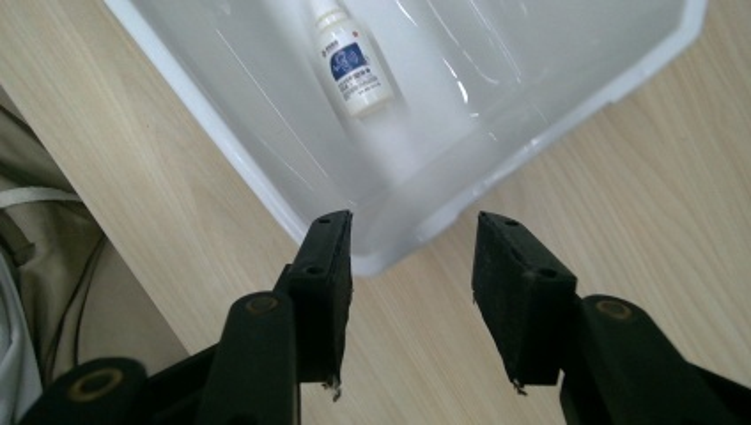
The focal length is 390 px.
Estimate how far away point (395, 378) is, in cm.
28.6
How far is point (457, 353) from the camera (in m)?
0.288
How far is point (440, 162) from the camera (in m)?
0.263
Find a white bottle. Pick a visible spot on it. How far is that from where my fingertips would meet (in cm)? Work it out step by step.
Where the fingertips would meet: at (405, 234), depth ≈ 11.2 cm
White bottle: at (353, 69), depth ≈ 24.1 cm
Ahead = object depth - fingertip depth = 24.1 - 11.2 = 12.9 cm
Right of the fingertips ≈ -2.2 cm
Down from the fingertips ≈ -9.6 cm
Total distance = sqrt(ahead^2 + right^2 + down^2) = sqrt(12.9^2 + (-2.2)^2 + (-9.6)^2) = 16.2 cm
